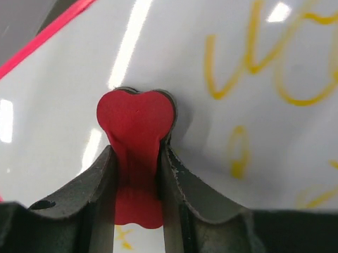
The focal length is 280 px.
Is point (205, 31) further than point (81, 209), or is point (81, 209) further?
point (205, 31)

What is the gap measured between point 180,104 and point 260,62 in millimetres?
41

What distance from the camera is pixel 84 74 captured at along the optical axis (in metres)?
0.147

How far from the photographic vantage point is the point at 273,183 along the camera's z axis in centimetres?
13.9

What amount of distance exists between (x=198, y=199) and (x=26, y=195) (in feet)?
0.503

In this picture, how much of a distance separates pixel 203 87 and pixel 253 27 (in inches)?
1.33

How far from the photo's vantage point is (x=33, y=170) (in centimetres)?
18.1

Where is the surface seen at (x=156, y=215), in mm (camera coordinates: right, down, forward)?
(-7, 45, 141)

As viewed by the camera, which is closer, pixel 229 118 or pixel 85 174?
pixel 85 174

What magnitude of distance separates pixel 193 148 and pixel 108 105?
0.159ft

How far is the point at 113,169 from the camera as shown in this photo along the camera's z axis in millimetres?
106

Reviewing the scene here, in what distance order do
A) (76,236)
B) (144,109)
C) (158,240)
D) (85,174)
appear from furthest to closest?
(158,240)
(144,109)
(85,174)
(76,236)

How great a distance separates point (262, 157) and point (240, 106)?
27 mm

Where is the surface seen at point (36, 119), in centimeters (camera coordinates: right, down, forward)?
(-8.4, -0.5, 16.7)

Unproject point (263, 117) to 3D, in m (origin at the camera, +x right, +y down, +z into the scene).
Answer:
(0.044, -0.005, 0.131)

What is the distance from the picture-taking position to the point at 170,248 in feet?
0.320

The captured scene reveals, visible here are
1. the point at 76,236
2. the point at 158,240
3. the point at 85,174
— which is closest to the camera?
the point at 76,236

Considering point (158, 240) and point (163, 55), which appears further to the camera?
point (158, 240)

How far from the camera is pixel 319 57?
12.1 cm

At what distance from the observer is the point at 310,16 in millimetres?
116

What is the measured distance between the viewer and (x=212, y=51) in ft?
0.417

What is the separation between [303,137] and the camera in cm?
12.8
